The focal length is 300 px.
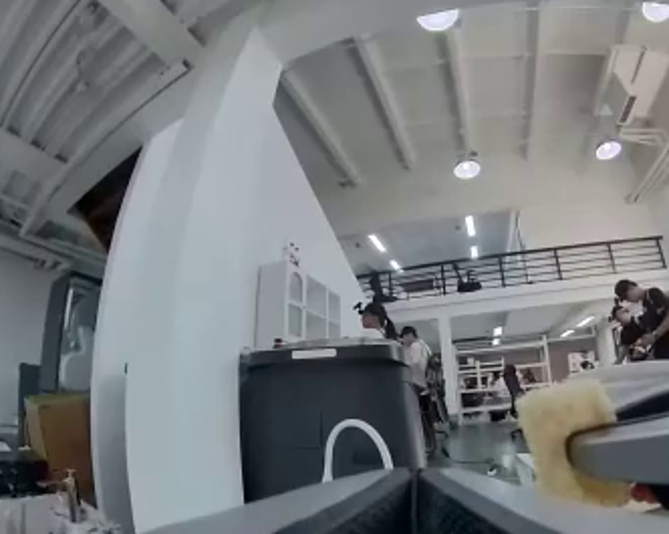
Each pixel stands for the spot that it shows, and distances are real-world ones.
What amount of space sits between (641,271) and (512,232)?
275.7 cm

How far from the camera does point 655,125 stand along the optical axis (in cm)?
321.5

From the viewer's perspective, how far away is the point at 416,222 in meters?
6.364

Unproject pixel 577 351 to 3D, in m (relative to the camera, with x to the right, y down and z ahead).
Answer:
(4.808, 1.601, 4.598)

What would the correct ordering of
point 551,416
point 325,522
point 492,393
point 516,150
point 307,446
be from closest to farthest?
point 325,522
point 551,416
point 307,446
point 492,393
point 516,150

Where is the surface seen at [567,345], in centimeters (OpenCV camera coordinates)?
(465.0, 149.8, 475.5)

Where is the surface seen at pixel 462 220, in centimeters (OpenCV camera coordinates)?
(273.0, -107.7, 617.3)

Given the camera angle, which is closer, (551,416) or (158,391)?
(551,416)

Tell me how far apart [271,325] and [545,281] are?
530.7 centimetres

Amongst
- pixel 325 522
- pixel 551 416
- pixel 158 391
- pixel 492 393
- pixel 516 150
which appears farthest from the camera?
pixel 516 150

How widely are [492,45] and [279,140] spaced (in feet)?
13.017

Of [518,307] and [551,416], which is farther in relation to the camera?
[518,307]

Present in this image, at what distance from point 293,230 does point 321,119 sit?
384.9 cm

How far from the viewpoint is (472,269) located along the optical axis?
5.962m

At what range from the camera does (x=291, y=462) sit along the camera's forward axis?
79.7 cm

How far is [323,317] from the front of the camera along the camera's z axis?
2.914m

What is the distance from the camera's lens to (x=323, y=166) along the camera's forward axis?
7.046 metres

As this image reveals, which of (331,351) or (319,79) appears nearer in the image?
(331,351)

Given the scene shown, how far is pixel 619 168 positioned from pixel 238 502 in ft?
26.169

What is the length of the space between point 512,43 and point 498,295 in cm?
463.7

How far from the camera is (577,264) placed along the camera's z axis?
4.732 meters

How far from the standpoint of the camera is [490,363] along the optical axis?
17.735ft

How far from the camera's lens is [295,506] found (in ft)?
0.237
